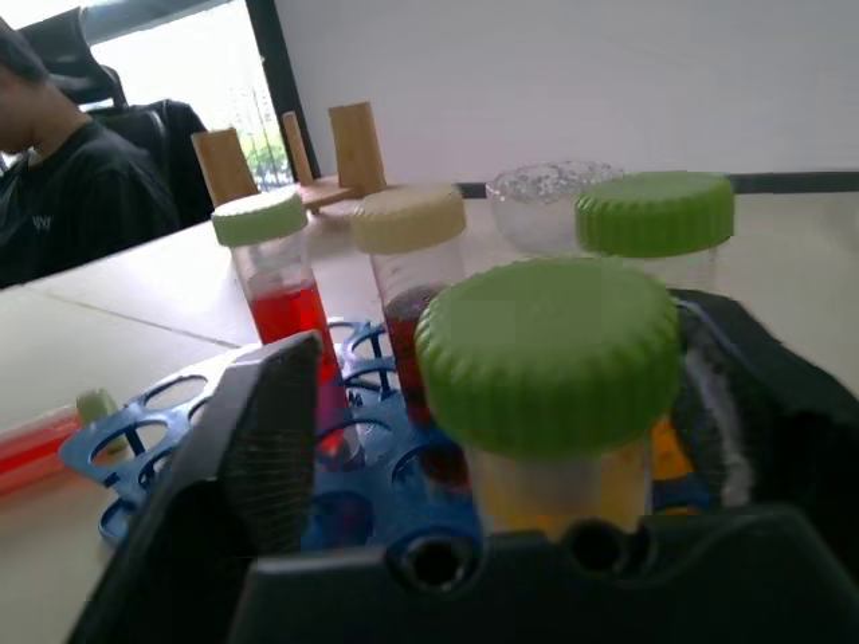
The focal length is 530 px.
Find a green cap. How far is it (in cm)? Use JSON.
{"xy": [550, 356], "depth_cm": 6.3}
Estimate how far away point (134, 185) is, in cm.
101.6
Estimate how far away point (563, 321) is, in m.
0.07
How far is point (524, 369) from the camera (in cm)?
6.3
